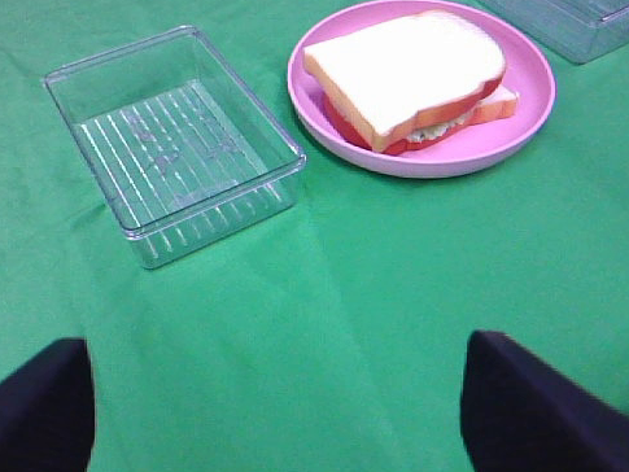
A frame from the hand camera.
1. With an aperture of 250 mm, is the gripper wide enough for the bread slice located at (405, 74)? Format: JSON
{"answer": true}
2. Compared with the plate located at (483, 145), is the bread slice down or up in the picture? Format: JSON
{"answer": "up"}
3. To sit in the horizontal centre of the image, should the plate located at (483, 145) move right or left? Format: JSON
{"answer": "left"}
